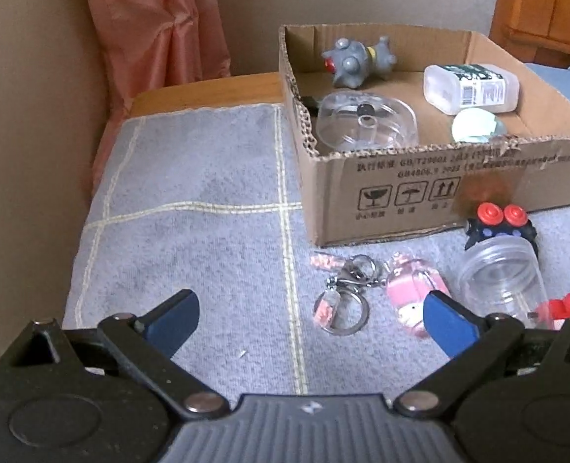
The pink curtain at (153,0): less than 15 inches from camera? no
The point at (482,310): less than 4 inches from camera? no
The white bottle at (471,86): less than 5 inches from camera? no
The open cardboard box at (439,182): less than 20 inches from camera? yes
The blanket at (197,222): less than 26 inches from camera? yes
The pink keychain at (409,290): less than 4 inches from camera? no
